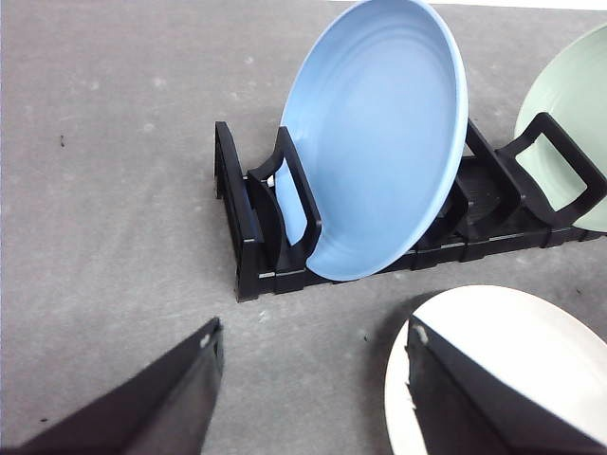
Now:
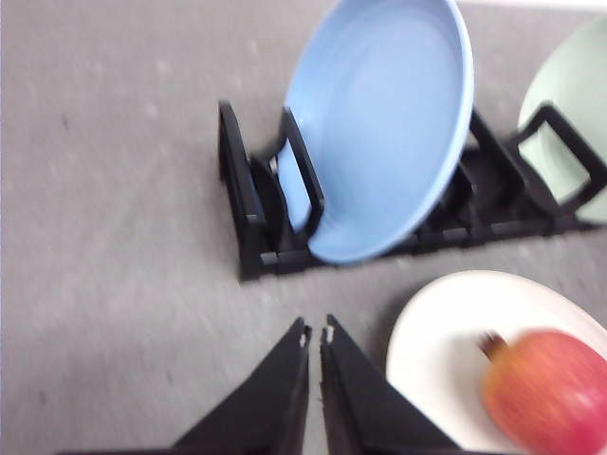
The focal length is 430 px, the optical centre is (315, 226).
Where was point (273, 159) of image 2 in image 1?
[271, 178]
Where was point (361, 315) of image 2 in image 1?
[360, 332]
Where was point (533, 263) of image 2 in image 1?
[532, 275]
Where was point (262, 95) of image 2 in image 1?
[259, 110]
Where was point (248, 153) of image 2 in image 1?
[246, 171]
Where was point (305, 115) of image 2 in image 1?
[301, 131]
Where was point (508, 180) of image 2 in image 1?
[505, 193]
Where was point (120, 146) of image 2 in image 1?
[118, 166]
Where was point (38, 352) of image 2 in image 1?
[38, 377]
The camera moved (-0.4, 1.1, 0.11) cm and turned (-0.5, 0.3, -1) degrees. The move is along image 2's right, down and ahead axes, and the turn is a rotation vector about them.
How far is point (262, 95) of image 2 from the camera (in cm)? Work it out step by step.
Match in image 1: (259, 110)
Lens distortion: small
Without the rotation = (259, 110) rotated by (0.5, -0.3, 1) degrees = (259, 105)
Parallax in y = 105 − 95 = 10 px
Pixels from centre = 105 − 226 = -121 px
Depth = (focal length × move down − pixels from centre × move ahead) ÷ parallax = (430 × 1.1 − (-121) × 0.11) ÷ 10 = (473 − (-13.31)) ÷ 10 = 486.31 ÷ 10 = 48.6 cm
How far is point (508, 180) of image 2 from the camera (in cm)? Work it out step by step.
Match in image 1: (505, 193)
Lens distortion: small
Without the rotation = (505, 193) rotated by (0.5, -0.3, 1) degrees = (503, 193)
Parallax in y = 193 − 180 = 13 px
Pixels from centre = 193 − 226 = -33 px
Depth = (focal length × move down − pixels from centre × move ahead) ÷ parallax = (430 × 1.1 − (-33) × 0.11) ÷ 13 = (473 − (-3.63)) ÷ 13 = 476.63 ÷ 13 = 36.7 cm
